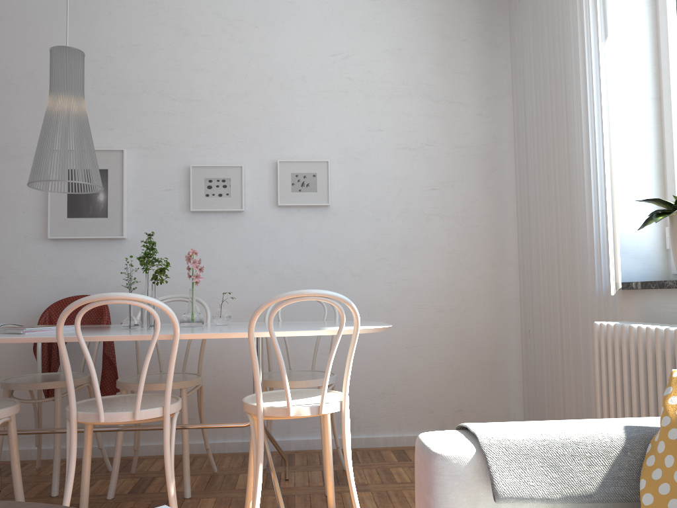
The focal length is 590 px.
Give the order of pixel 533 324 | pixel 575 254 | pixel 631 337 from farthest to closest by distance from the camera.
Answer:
pixel 533 324 → pixel 575 254 → pixel 631 337

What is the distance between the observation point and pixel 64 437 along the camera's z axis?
3.36 m

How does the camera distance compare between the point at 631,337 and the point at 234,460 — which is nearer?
the point at 631,337

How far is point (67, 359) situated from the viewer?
197 cm

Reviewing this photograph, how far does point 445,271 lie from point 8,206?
8.54 feet

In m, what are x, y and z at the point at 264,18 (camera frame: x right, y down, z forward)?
(-0.45, -1.50, 3.58)

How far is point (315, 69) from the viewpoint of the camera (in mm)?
3587

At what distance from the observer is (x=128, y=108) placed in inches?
137

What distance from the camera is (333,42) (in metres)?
3.60

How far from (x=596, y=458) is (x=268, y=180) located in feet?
8.88

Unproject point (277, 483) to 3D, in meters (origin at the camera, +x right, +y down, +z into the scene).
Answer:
(-0.23, 0.84, 2.25)

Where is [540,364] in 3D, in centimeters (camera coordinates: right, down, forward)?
(108, 54, 314)

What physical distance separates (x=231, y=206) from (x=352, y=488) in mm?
1920

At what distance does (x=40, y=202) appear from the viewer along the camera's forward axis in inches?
135

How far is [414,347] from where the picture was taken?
3537 millimetres

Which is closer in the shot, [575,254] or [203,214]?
[575,254]

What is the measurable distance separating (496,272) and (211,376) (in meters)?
1.82

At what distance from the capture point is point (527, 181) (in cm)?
327

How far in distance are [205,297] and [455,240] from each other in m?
1.54

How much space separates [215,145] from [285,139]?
420mm

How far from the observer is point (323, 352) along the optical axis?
349 cm

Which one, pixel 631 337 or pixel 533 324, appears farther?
pixel 533 324

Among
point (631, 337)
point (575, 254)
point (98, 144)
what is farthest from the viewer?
point (98, 144)
